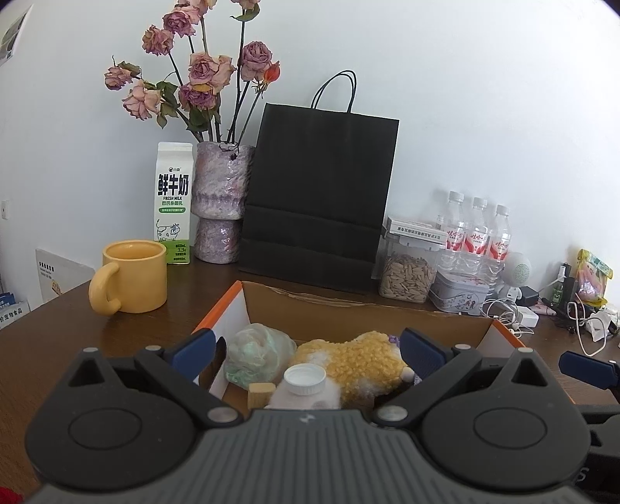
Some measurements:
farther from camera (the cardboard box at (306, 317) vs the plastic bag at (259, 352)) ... The cardboard box
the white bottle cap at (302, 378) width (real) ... 3 centimetres
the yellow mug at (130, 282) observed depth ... 32 centimetres
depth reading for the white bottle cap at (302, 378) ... 19 centimetres
